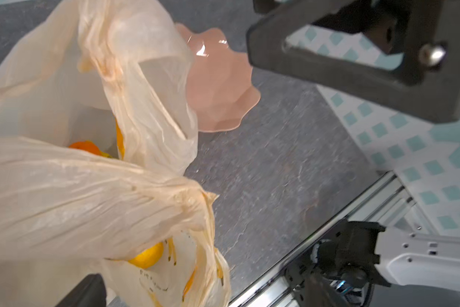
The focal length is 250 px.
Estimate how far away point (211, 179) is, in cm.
51.1
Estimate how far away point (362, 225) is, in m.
0.410
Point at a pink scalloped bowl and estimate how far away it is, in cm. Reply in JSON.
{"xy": [242, 102], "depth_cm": 55.7}
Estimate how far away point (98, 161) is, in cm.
12.5
